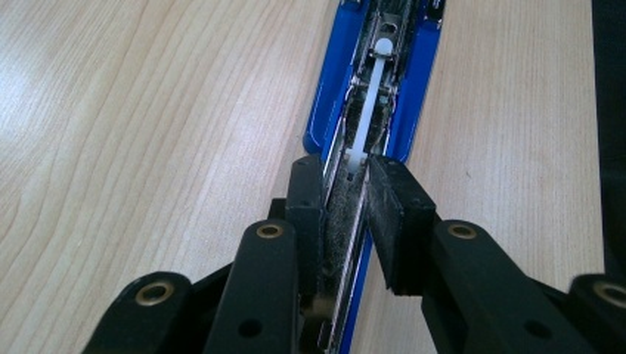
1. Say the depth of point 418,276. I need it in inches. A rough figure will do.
3 inches.
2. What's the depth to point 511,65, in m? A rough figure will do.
0.18 metres.
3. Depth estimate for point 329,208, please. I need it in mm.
100 millimetres.
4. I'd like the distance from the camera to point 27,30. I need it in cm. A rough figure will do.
17 centimetres.
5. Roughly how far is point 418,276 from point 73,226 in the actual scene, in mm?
144 millimetres.
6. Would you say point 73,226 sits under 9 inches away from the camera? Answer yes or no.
Yes.
